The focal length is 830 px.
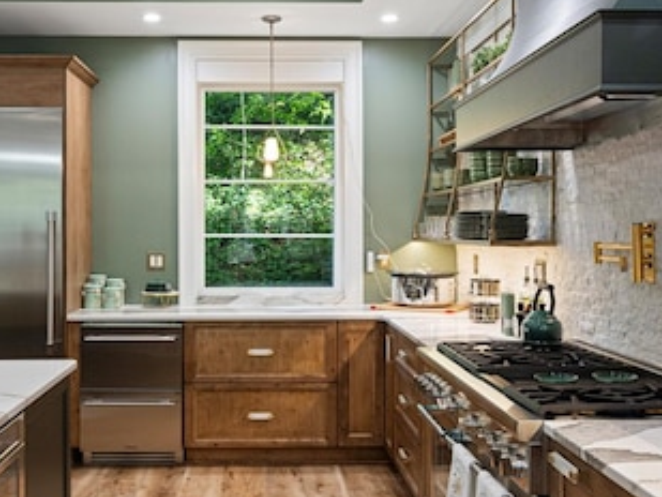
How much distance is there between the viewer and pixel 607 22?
2.01 m

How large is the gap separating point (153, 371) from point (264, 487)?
94cm

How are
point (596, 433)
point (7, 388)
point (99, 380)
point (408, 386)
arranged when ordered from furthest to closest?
point (99, 380) → point (408, 386) → point (7, 388) → point (596, 433)

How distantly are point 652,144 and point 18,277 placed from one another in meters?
3.44

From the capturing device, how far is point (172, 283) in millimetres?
5357

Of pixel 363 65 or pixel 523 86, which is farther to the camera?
pixel 363 65

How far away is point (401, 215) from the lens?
215 inches

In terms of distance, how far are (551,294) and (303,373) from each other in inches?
71.4

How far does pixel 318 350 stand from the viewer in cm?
479

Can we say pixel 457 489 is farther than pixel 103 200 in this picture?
No

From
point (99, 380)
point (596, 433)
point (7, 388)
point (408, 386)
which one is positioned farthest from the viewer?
point (99, 380)

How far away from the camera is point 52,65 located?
185 inches

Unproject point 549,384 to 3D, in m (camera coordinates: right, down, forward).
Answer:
(0.64, 0.40, 2.45)

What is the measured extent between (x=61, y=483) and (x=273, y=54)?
3.35 m

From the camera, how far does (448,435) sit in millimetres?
2826

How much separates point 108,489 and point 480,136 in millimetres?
2718

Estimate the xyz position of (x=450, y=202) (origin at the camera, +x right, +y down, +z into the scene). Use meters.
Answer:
(0.68, -0.26, 4.70)

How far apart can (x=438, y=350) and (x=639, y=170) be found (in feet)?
3.45

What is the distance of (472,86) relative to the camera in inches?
165

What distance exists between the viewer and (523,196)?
417 centimetres

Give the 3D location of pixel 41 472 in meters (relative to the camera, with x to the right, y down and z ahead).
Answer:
(-0.91, 0.71, 2.58)

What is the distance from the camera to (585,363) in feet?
9.33

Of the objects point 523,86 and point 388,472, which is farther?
point 388,472
